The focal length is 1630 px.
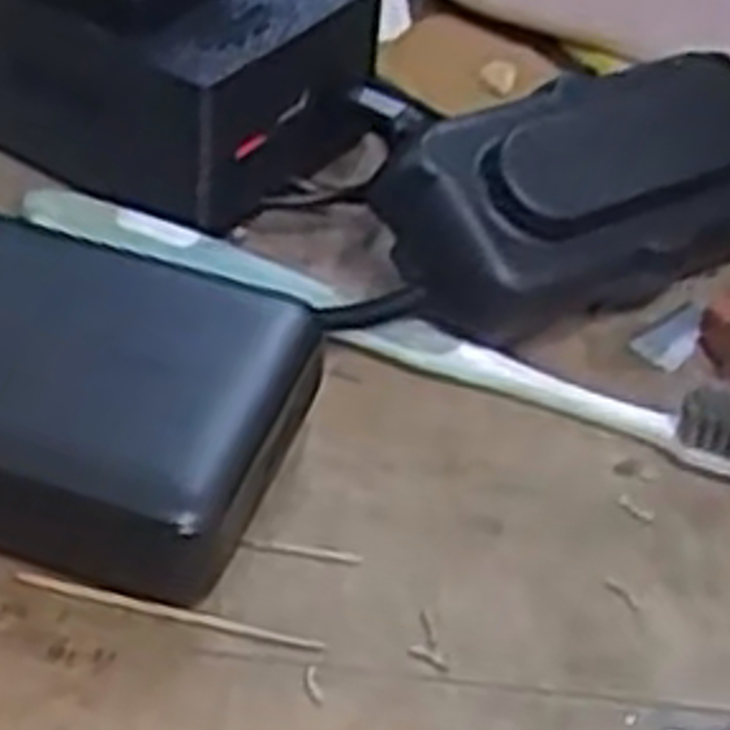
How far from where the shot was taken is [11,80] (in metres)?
0.392

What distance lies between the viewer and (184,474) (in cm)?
30.0

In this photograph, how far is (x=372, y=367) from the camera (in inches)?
14.21

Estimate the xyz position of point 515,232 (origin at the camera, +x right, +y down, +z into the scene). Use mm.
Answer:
(32, -28, 353)

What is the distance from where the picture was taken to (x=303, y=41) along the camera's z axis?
15.18 inches

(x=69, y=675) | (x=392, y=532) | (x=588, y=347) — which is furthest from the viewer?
(x=588, y=347)

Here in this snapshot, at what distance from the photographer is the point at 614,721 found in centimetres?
29.7

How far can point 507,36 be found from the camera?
465 millimetres

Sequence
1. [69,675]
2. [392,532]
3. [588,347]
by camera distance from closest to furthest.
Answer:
[69,675] → [392,532] → [588,347]

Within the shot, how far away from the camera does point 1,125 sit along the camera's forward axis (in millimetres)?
408

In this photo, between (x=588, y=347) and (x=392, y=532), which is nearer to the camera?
(x=392, y=532)

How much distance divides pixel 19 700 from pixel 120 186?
0.141m

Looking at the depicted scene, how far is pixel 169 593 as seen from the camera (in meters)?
0.303

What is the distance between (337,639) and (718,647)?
2.82 inches

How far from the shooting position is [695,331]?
1.256ft

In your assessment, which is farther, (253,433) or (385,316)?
(385,316)

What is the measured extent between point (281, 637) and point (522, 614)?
47 millimetres

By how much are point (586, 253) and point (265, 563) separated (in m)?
0.101

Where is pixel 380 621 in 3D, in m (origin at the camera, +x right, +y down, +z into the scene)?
(0.003, 0.049, 0.310)

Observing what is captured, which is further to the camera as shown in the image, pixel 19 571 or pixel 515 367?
pixel 515 367

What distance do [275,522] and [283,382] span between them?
2.8cm

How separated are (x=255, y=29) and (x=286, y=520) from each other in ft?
0.386

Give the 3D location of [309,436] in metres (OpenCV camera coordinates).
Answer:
(-0.012, 0.015, 0.343)
